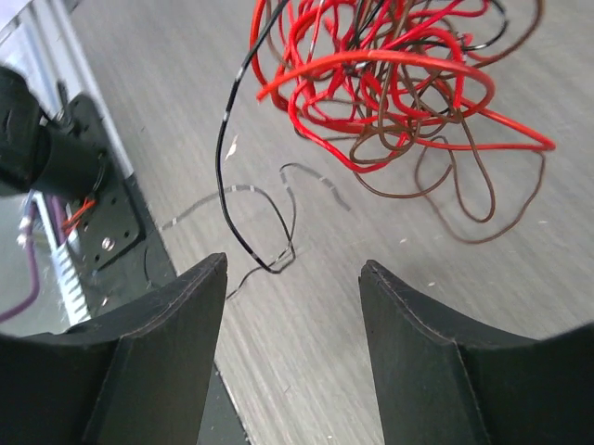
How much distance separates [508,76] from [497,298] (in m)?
0.151

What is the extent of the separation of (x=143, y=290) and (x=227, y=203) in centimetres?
11.1

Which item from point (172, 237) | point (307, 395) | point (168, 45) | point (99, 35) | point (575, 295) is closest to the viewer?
point (575, 295)

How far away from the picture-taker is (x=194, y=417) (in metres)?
0.109

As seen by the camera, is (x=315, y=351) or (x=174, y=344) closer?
(x=174, y=344)

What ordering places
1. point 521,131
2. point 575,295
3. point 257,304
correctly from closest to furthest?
point 575,295
point 521,131
point 257,304

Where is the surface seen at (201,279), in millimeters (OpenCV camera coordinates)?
(-31, 18, 116)

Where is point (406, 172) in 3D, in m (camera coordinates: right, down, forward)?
(0.078, -0.035, 0.260)

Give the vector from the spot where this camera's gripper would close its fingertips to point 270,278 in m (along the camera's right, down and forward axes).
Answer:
(-0.019, 0.026, 0.134)

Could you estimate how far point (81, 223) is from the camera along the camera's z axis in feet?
1.187

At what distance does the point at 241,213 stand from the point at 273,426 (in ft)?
0.537

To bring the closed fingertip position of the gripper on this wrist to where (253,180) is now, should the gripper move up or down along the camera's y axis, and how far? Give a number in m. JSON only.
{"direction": "up", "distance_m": 0.053}

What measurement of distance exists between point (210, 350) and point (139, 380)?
5.7 cm

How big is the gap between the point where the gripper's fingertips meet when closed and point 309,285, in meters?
0.125

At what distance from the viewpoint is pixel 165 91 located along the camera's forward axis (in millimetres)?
365

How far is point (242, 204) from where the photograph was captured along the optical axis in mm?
305

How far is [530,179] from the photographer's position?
9.06 inches

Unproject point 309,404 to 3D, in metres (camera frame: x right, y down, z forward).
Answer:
(0.008, 0.128, 0.254)

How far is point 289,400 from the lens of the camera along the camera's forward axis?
0.852 ft

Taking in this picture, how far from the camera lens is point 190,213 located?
0.324 metres

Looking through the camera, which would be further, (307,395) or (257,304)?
(257,304)

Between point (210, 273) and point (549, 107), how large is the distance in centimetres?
24.1

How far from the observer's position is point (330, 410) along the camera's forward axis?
0.813 ft

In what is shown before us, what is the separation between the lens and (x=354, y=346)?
0.251 m

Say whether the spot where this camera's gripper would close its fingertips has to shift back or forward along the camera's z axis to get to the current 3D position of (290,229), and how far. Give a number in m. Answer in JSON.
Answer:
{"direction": "forward", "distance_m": 0.136}

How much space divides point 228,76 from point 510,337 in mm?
329

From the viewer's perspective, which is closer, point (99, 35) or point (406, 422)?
point (406, 422)
